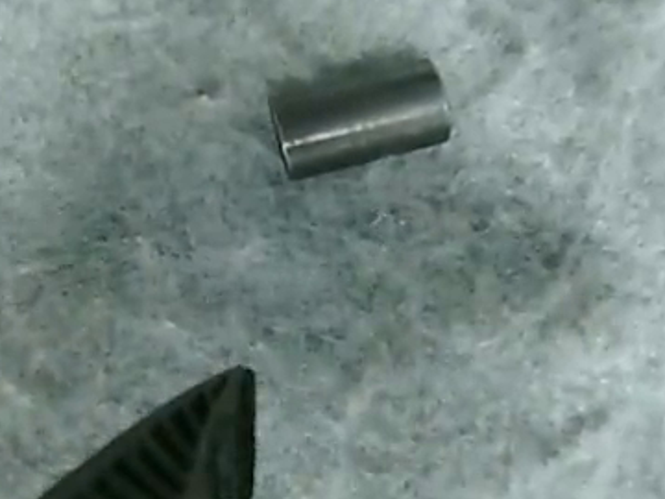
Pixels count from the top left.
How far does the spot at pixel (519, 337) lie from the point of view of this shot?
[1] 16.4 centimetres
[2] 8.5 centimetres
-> [1]
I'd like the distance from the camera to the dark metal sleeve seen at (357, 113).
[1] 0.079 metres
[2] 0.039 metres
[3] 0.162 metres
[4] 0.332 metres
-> [3]
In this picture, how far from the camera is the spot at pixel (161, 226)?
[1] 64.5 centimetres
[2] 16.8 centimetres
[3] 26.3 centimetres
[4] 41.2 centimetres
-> [2]
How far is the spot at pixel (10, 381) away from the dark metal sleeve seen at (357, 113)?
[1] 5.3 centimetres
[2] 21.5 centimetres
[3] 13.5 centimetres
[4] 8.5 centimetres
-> [4]
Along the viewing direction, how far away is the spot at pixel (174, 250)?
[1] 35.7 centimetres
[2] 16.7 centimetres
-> [2]
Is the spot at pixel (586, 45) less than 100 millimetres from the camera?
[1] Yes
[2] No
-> [2]
